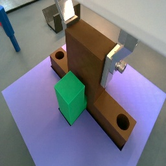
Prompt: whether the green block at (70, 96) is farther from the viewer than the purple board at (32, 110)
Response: No

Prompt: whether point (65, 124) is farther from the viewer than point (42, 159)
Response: Yes

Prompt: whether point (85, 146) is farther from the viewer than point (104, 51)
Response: Yes

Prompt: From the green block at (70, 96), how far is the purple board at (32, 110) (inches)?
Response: 3.5 in

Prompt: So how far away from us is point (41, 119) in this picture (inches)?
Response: 6.7 in

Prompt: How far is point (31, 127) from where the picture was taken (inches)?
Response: 6.5 in

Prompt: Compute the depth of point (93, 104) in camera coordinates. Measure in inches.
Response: 6.6 in

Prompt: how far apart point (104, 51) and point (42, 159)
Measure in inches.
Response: 5.5 in

